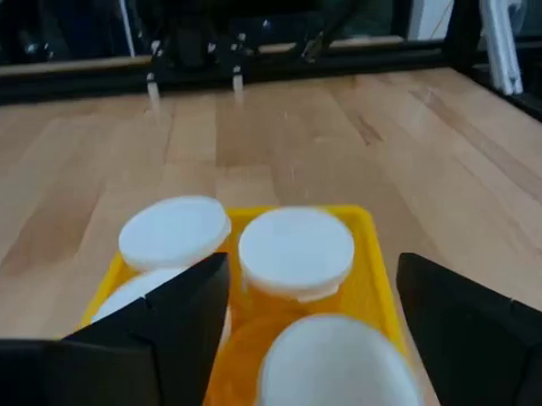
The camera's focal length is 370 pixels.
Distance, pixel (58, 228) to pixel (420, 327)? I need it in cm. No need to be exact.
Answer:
Roughly 25 cm
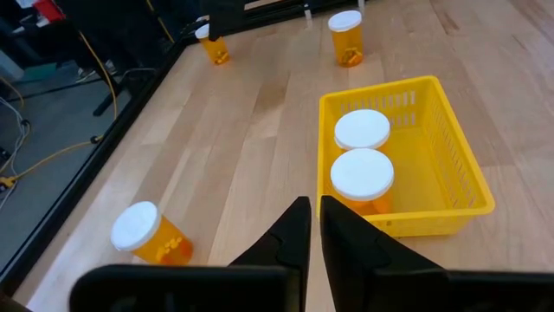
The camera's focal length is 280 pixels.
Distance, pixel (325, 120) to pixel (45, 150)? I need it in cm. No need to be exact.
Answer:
Roughly 287 cm
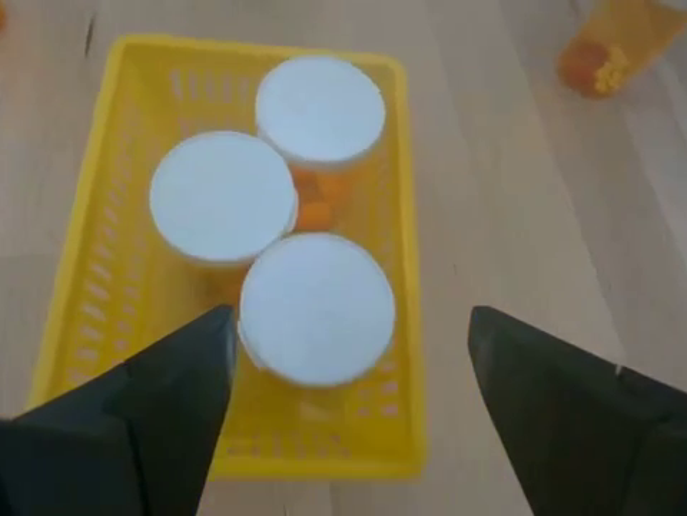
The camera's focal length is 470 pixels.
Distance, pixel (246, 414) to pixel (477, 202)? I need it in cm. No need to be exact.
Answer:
Roughly 15 cm
